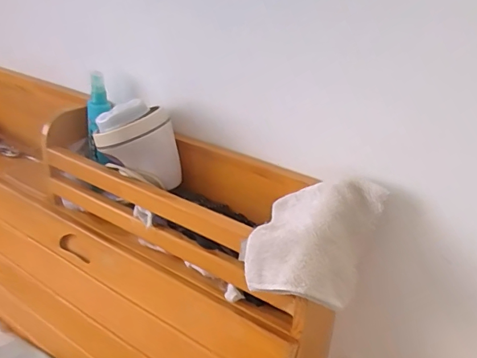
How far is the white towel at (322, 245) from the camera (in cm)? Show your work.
Edges: (355, 178), (311, 301)
Physical size ≈ 13.9 cm
Apparent size = sqrt((355 - 311)^2 + (301 - 178)^2) = 131 px
Focal length ≈ 440 px
Depth = focal length * physical size / apparent size = 440 * 13.9 / 131 = 46.7 cm
